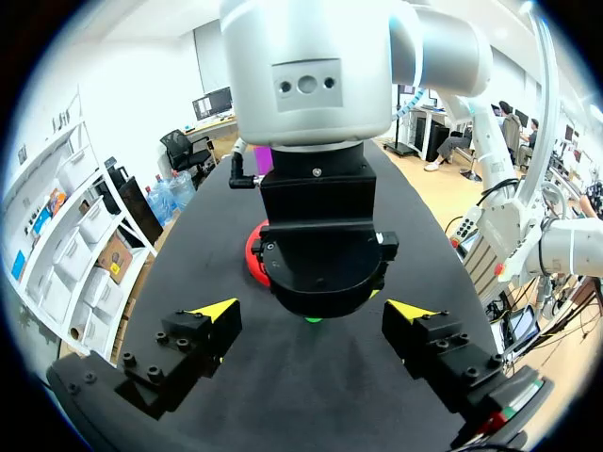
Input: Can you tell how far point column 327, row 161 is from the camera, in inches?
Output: 4.2 in
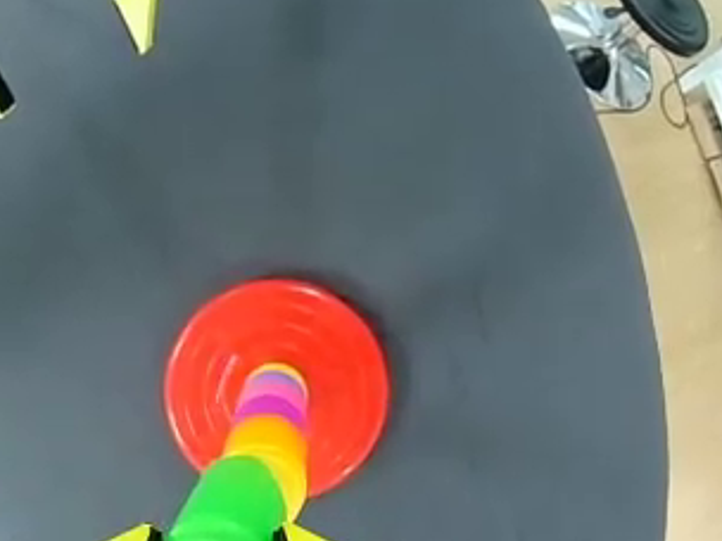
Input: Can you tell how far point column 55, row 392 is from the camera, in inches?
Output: 14.0 in
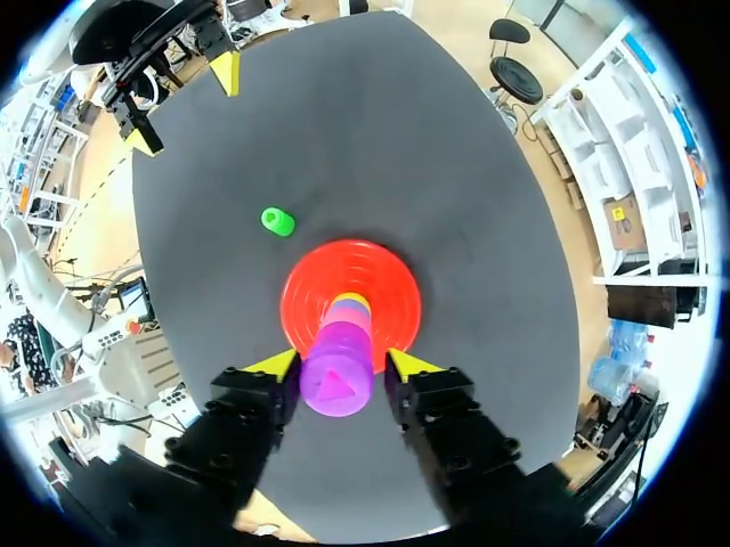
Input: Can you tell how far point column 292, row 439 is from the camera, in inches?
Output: 11.6 in
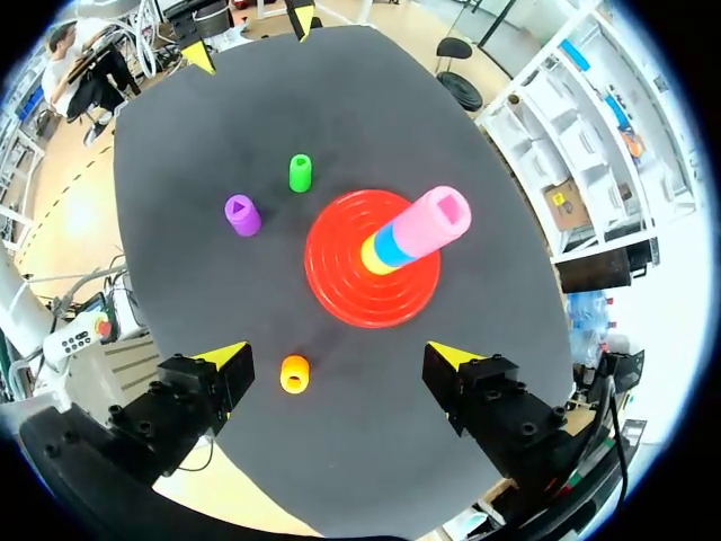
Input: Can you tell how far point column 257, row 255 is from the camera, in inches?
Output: 10.8 in
